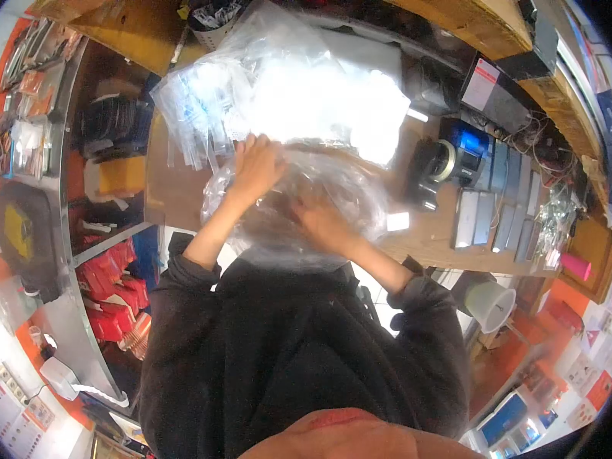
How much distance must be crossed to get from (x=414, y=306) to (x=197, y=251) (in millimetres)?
361

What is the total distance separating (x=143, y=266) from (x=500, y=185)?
5.975ft

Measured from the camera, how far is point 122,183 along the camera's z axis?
0.97 m

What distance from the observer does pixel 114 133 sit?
2.802 ft

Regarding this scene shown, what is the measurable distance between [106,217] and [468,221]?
5.656 feet

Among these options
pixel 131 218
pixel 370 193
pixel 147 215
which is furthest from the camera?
pixel 131 218

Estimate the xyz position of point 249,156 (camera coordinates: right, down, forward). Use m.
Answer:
(-0.095, -0.126, 0.381)

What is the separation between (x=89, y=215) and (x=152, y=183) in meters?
1.10

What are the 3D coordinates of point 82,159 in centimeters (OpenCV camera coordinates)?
(-140.1, -43.7, 92.3)

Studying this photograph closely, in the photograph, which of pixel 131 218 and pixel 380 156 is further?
pixel 131 218

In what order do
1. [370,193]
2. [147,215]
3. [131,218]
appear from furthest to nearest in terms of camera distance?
[131,218] > [147,215] > [370,193]

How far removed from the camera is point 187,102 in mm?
400

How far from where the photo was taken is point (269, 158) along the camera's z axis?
389 mm

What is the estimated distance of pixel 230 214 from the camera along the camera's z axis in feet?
1.17

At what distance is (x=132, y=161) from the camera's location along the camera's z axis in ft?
3.10

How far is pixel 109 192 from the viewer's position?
0.97 metres

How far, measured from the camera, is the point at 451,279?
156.5 cm

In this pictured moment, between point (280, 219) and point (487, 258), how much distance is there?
27.49 inches

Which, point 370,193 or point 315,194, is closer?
point 370,193

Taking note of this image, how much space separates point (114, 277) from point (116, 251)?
15.1cm

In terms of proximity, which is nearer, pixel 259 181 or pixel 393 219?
pixel 259 181

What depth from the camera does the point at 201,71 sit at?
0.36 metres

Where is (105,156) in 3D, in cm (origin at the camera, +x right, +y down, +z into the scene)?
(-106.9, -38.7, 87.4)
